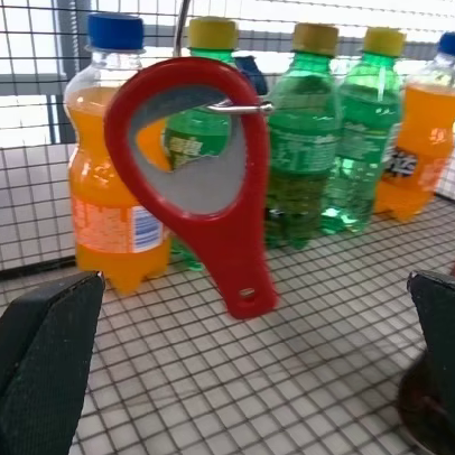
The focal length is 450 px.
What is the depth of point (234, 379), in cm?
23.7
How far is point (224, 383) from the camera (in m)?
0.234
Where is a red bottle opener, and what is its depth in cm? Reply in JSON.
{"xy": [210, 200], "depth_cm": 14.8}
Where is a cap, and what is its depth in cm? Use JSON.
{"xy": [112, 29], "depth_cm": 22.2}
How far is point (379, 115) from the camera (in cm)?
32.8
